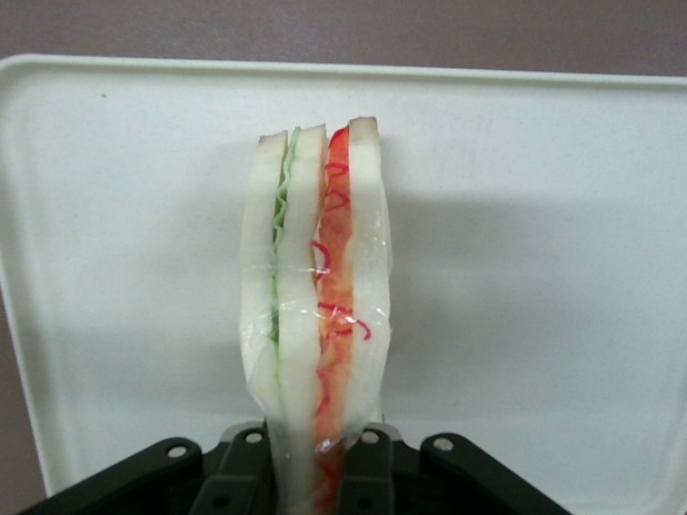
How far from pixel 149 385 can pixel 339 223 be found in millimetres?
164

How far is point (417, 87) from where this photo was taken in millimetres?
198

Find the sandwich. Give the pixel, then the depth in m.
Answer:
(316, 316), 0.125 m

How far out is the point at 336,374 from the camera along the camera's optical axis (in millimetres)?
119

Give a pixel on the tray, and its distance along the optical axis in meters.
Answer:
(545, 273), 0.224 meters

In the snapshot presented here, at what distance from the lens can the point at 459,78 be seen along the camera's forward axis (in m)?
0.198

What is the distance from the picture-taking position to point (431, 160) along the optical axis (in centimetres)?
20.7

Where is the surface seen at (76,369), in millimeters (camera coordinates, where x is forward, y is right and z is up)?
(232, -144, -61)

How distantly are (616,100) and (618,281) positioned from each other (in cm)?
9.2

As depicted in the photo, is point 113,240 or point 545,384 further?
point 545,384

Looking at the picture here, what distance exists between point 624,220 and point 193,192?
0.216m

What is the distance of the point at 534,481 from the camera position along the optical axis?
0.852 feet

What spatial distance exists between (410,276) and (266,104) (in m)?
0.109

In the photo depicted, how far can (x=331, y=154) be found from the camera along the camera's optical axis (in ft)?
0.517

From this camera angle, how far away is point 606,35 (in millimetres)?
195

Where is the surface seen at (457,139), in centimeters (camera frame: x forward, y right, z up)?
(20.5, 5.4, 5.6)

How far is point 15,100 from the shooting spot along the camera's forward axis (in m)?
0.195

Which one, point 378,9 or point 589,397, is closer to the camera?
point 378,9
